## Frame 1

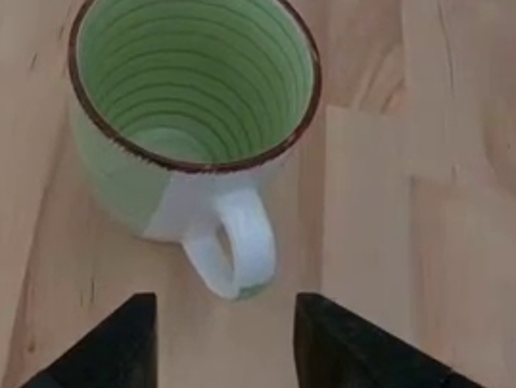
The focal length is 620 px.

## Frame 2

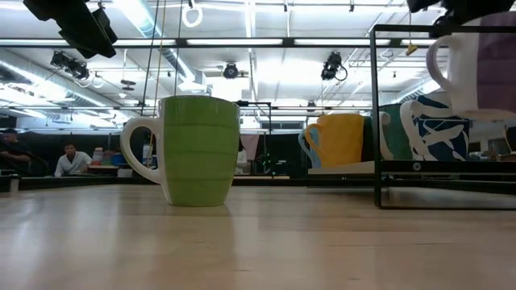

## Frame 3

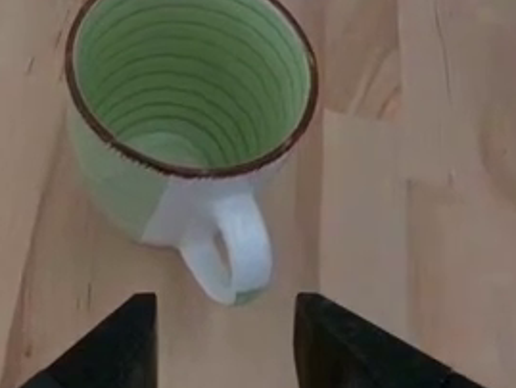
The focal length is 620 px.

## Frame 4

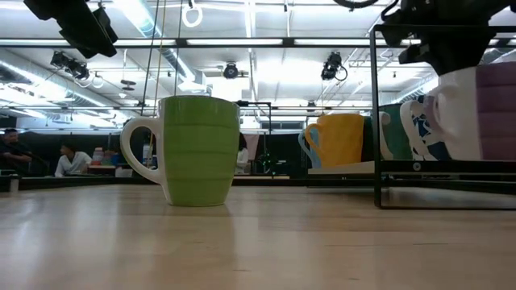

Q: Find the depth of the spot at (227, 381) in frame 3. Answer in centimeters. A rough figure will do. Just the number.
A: 28
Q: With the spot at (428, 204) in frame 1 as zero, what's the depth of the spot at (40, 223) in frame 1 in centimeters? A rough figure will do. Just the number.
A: -6
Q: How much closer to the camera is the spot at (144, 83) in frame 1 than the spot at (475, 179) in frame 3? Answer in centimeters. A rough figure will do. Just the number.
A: 10
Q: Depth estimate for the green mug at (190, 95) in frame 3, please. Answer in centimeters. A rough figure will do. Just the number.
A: 27
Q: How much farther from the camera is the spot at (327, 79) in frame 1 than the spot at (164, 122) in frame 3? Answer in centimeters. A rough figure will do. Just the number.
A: 7
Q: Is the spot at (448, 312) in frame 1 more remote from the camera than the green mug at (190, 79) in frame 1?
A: yes
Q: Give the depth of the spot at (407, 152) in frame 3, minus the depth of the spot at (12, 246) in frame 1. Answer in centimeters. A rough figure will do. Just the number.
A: 8
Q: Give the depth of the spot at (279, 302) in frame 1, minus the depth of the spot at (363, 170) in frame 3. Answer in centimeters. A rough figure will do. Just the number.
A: -5
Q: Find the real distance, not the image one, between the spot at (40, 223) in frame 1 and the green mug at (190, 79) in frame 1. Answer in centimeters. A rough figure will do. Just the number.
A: 10
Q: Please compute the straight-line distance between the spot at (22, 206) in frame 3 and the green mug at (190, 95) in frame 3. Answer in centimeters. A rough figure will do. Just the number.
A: 10
